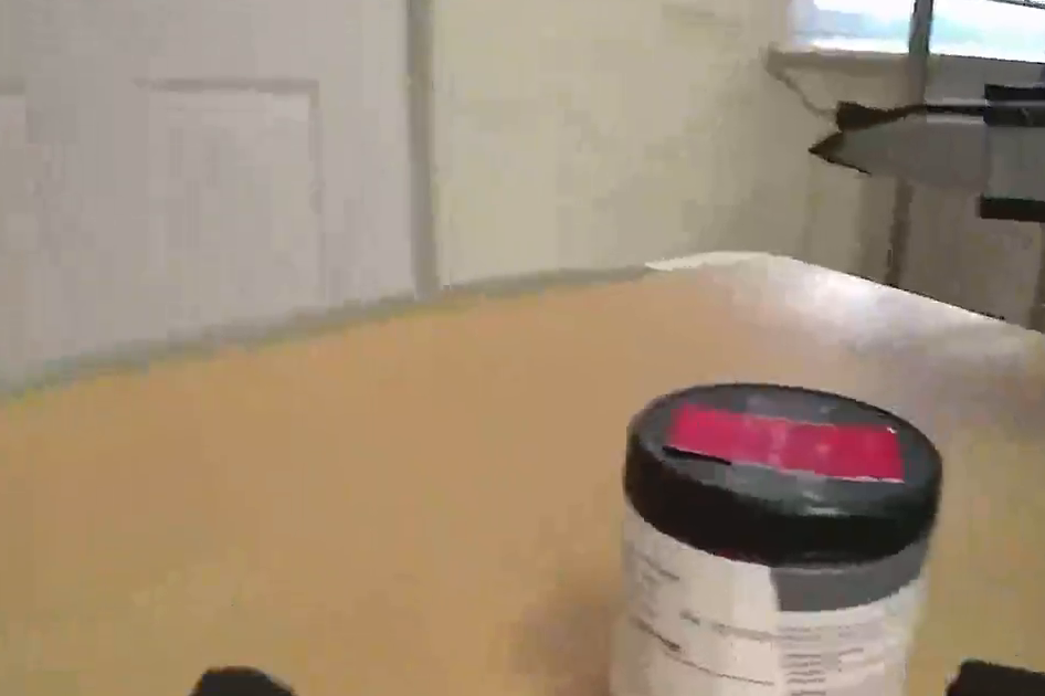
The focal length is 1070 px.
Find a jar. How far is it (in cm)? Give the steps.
Location: (772, 617)
Opposite edges: (622, 576), (920, 618)
Size in pixels = sqrt((920 - 622)**2 + (618 - 576)**2) = 301 px
True size ~ 6.6 cm
Distance from the camera = focal length * true size / size in pixels = 1070 * 6.6 / 301 = 23.5 cm
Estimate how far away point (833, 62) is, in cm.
118.4
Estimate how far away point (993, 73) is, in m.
1.15
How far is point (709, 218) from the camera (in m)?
1.26
